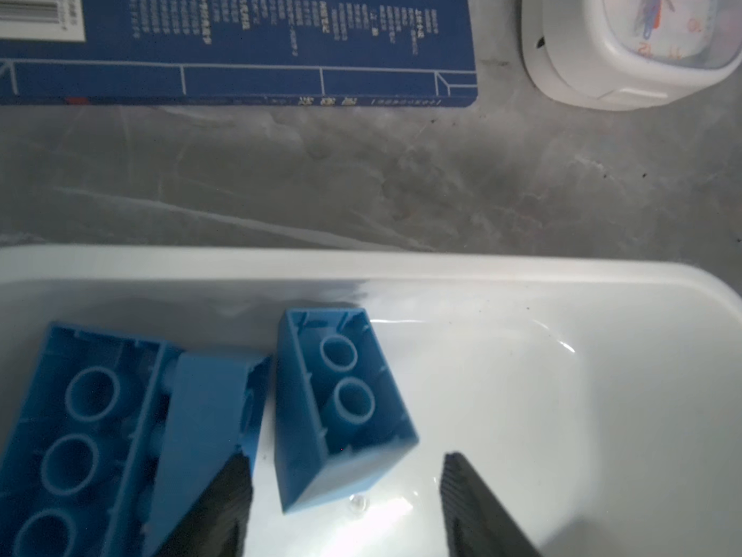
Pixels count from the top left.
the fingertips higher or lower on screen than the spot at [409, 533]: higher
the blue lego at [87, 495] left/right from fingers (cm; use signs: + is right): -6.4
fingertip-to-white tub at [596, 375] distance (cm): 12.6
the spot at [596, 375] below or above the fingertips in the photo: above
